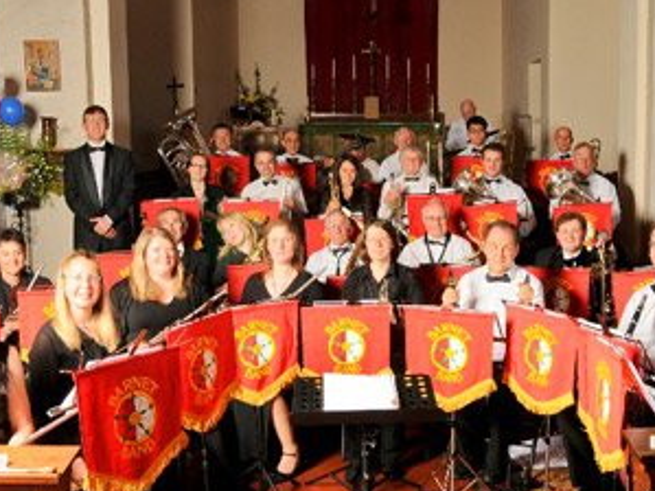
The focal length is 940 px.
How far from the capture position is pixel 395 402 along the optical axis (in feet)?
13.5

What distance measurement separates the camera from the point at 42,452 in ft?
12.3

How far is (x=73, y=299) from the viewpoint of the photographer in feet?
17.1

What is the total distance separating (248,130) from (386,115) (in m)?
2.91

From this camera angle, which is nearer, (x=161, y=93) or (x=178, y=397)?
(x=178, y=397)

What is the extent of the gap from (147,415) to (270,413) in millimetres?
2034

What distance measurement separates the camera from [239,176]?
422 inches

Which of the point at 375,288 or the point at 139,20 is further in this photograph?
the point at 139,20

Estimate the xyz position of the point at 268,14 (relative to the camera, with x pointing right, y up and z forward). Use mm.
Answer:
(-1148, 4587, 19007)

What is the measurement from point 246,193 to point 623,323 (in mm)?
5398

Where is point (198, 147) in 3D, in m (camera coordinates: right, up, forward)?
(-1.62, 1.23, 12.16)

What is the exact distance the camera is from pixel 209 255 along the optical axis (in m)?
8.90

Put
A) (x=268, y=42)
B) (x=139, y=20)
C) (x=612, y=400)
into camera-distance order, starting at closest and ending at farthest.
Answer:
(x=612, y=400)
(x=139, y=20)
(x=268, y=42)

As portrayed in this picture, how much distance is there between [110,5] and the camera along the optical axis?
10188mm

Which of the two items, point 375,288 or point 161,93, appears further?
point 161,93

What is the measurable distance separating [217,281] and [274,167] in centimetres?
288

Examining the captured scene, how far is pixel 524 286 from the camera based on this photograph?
6045 millimetres

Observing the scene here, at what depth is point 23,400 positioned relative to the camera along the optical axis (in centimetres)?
459

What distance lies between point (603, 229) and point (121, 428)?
4962mm

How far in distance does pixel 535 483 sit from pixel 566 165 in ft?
15.7

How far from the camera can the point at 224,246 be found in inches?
320

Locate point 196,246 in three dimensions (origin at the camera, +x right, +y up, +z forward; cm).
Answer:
(-117, -1, 863)

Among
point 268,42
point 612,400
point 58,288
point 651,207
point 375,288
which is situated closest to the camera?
point 612,400
